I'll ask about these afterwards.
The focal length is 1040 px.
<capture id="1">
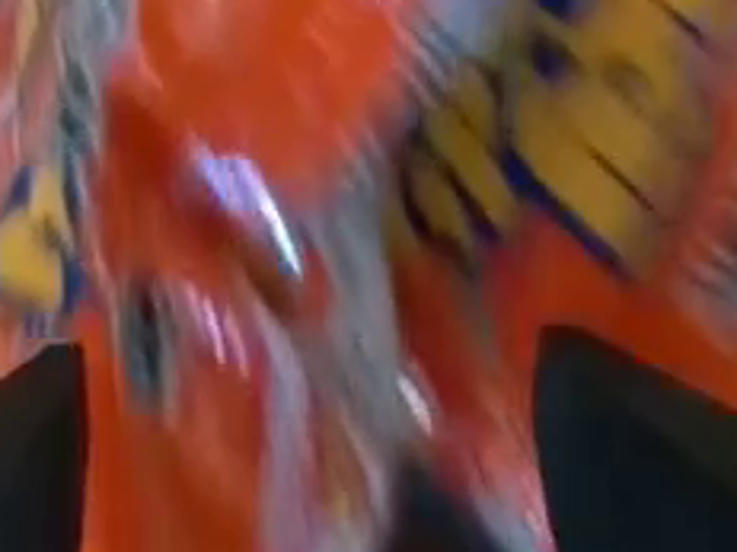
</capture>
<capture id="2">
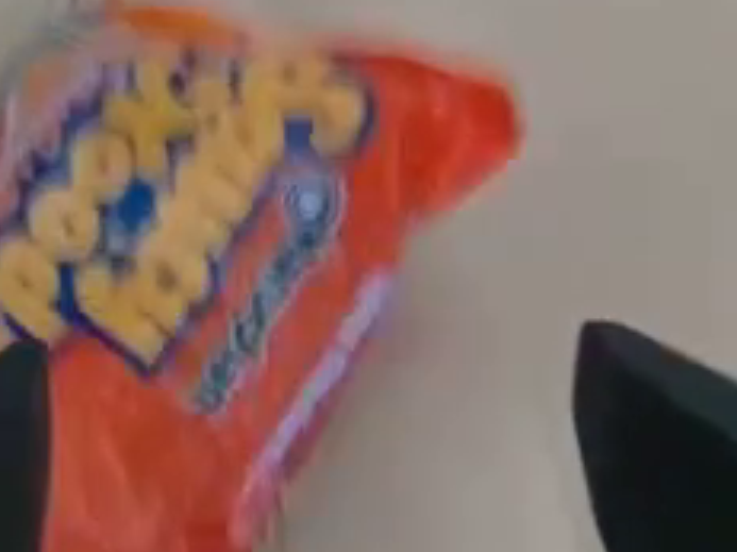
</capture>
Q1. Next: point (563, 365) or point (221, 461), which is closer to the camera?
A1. Point (221, 461)

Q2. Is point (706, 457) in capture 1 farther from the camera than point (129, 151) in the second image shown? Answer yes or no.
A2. No

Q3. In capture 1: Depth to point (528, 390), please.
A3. 112 mm

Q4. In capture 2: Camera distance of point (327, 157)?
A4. 186 mm

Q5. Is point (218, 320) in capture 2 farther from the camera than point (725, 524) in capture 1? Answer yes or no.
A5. Yes

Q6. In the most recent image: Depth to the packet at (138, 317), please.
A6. 175 mm

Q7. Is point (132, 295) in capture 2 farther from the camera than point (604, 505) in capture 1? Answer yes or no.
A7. Yes

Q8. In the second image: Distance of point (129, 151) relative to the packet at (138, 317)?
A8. 32 mm

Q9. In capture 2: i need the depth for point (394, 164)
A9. 187 mm

